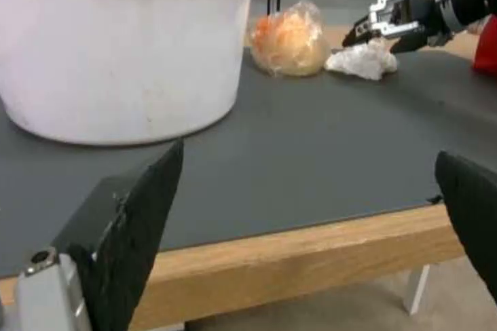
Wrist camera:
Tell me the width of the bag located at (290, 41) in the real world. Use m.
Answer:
0.093 meters
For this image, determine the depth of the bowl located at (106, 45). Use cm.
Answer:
19.3 centimeters
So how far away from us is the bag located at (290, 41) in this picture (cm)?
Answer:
39.2 centimeters
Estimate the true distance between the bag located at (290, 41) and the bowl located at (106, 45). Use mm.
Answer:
235 millimeters
